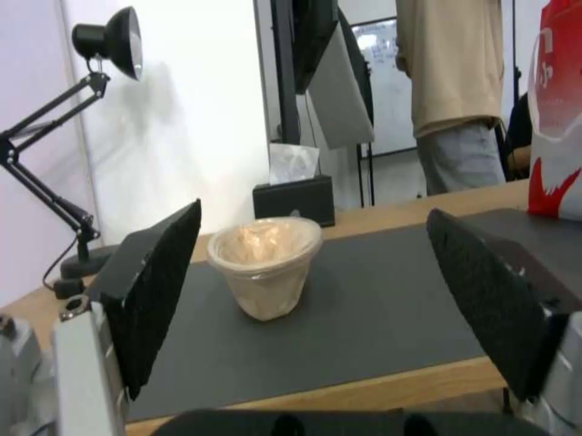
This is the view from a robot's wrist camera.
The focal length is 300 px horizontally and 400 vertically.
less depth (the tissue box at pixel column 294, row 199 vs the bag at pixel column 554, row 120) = bag
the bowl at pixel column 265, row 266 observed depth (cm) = 30.4
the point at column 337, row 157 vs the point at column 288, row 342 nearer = point at column 288, row 342
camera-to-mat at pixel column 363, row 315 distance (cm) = 34.6
